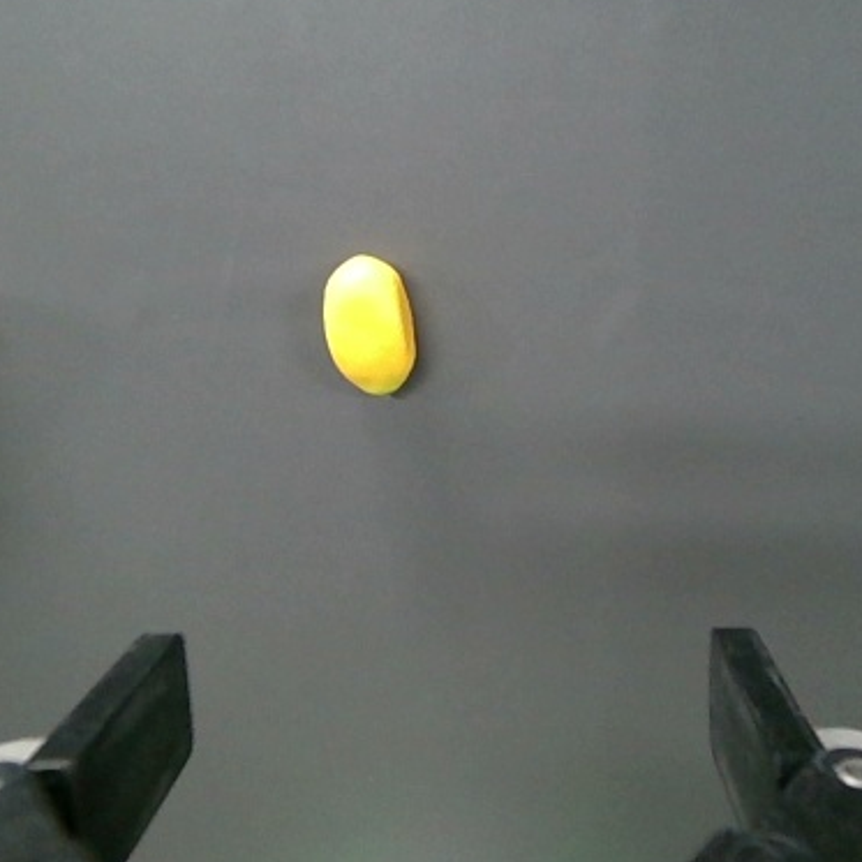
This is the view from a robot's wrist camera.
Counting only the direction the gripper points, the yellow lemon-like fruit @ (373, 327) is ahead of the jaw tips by 380 millimeters.
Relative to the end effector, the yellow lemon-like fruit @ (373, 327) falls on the left.
